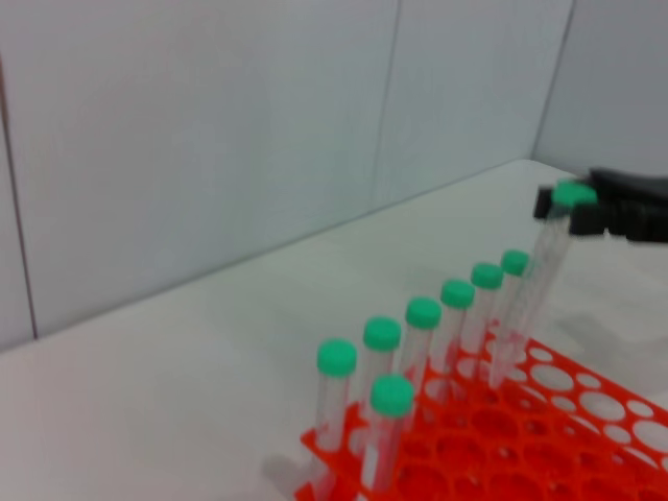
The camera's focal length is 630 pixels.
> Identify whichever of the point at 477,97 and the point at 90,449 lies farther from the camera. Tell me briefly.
That would be the point at 477,97.
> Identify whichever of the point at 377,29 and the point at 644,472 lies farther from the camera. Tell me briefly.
That would be the point at 377,29.
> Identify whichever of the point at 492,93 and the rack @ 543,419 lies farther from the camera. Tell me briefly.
That would be the point at 492,93.
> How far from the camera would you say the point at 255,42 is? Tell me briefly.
53.4 cm or so.
